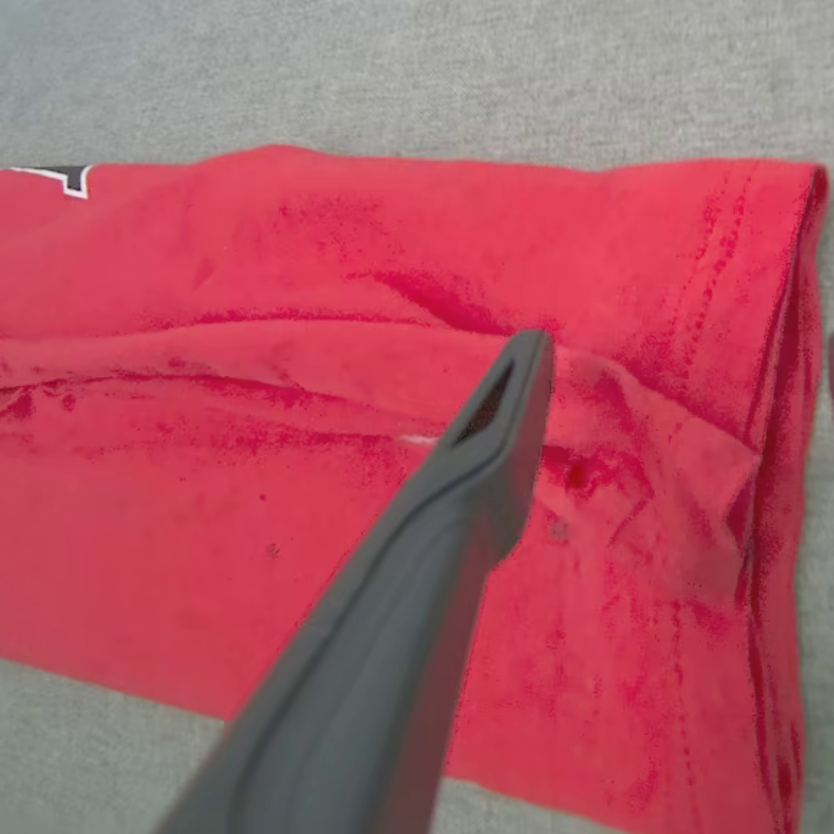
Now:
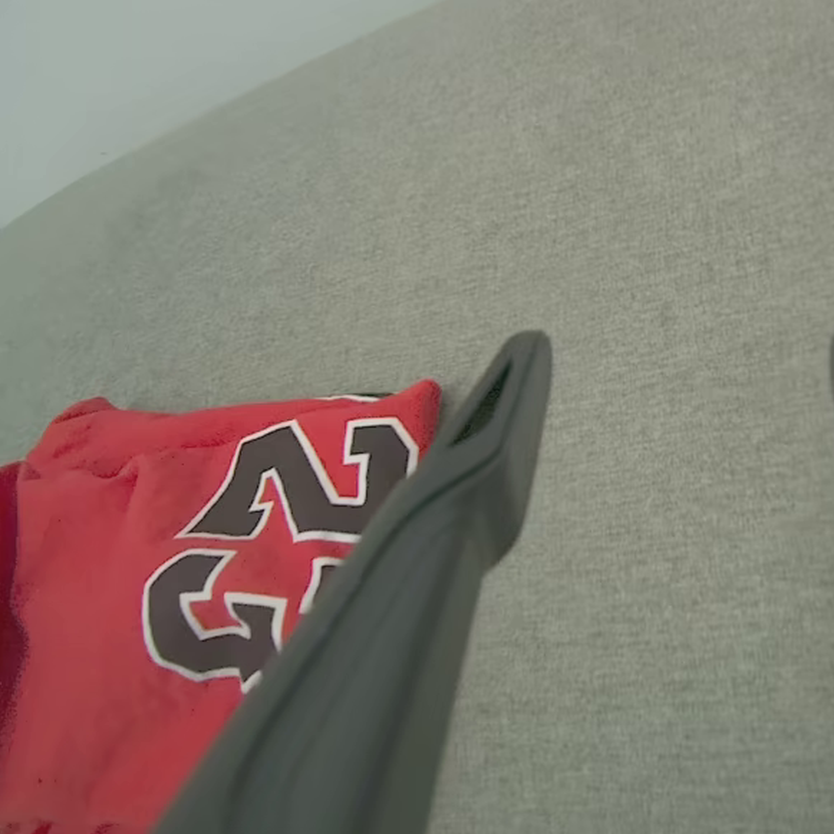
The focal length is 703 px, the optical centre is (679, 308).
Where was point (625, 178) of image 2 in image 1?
out of view
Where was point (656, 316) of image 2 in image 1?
[761, 78]
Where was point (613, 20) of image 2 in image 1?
out of view
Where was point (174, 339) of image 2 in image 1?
[102, 59]
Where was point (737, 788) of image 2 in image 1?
[813, 732]
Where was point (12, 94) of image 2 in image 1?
out of view
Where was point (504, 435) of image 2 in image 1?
on the gripper
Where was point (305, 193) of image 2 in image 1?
out of view
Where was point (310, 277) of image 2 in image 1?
out of view
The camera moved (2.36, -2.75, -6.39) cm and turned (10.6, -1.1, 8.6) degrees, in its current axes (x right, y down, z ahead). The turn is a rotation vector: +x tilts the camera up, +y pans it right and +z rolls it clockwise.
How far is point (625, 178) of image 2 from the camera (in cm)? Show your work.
Same point in image 1: out of view, so can't triangulate
Estimated depth ≈ 26.9 cm
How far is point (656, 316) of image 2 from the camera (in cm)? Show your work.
Same point in image 1: (761, 78)
Lens distortion: small
Corrected for the turn = (761, 78) rotated by (-10.6, 1.1, -8.6) degrees = (746, 204)
Disparity in y = 204 - 316 = -112 px
Pixels from centre = 204 - 308 = -104 px
Depth = (focal length × move down - pixels from centre × move ahead) / disparity = (703 × (-2.75) - (-104) × (-6.39)) / (-112) = (-1933.25 - 664.56) / (-112) = -2597.81 / (-112) = 23.2 cm
